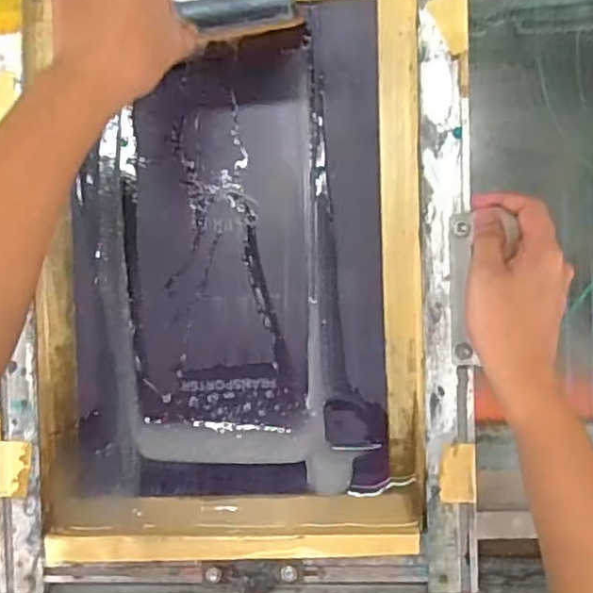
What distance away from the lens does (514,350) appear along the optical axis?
41.9 cm

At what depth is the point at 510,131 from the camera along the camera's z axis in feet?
1.819

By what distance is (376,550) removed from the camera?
509 mm

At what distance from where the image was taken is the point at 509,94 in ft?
1.809

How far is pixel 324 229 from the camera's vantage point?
53.7 cm

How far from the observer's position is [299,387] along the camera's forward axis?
0.536 metres

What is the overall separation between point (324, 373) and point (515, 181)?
0.229m

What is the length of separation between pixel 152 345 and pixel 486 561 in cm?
34.5

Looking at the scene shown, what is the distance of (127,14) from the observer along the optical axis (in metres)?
0.392

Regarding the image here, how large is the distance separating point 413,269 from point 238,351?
0.163 meters

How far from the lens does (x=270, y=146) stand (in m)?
0.541

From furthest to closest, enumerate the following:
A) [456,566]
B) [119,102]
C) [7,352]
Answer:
[456,566], [119,102], [7,352]

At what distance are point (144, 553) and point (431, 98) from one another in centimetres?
43.8

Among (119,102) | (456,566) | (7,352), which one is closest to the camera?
(7,352)

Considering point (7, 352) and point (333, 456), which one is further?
point (333, 456)

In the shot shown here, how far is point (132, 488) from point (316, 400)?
0.176m

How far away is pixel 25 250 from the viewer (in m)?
0.317

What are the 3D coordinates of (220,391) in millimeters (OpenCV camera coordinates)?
(-66, 82, 538)

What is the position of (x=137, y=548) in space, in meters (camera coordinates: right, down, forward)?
(-0.134, 0.212, 0.515)

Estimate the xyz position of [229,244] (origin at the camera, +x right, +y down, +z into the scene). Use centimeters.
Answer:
(-5.7, -4.4, 54.1)

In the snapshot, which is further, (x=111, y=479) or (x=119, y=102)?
(x=111, y=479)

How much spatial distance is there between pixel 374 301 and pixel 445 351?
7.1 cm

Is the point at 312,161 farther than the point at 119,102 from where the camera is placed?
Yes
